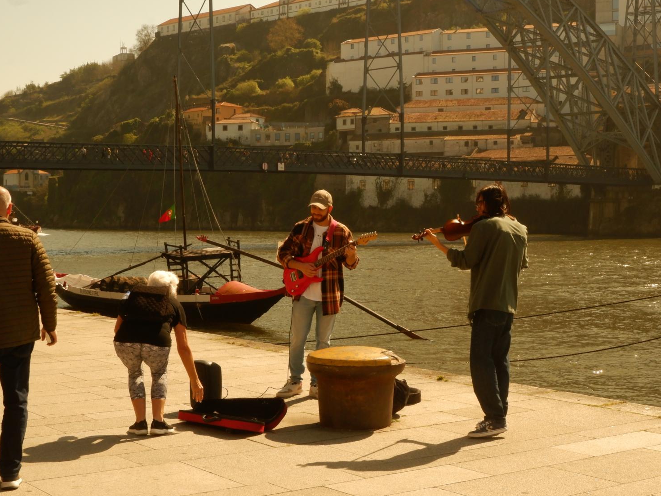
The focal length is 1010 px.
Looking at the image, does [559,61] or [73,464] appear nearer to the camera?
[73,464]

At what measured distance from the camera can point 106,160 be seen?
43.0 metres

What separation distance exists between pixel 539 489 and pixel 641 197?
54084 millimetres

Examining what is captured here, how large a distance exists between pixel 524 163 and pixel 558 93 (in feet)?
15.4

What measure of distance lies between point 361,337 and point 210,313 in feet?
18.3

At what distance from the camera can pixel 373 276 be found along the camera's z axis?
1249 inches

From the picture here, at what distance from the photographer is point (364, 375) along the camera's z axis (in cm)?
639

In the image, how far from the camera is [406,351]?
614 inches

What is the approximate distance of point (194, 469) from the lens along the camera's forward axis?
18.2 ft

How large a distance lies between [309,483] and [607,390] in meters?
8.21

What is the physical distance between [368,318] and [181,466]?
593 inches

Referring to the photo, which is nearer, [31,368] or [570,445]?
[570,445]

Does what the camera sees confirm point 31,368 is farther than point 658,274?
No

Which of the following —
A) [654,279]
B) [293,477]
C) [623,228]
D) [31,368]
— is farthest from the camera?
[623,228]

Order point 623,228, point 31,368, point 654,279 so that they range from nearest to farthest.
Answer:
1. point 31,368
2. point 654,279
3. point 623,228

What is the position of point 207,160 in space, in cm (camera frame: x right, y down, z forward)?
(-552, -391, 4547)

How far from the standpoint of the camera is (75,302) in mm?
21586

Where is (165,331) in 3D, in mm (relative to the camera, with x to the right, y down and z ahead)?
(-1045, 528, 6419)

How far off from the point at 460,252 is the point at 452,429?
1.16 m

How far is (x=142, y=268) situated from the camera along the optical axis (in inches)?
1385

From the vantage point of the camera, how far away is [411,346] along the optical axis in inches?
646

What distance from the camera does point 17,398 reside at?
17.1ft

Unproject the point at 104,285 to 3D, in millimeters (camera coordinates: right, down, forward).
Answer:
(-4789, 791, 21573)
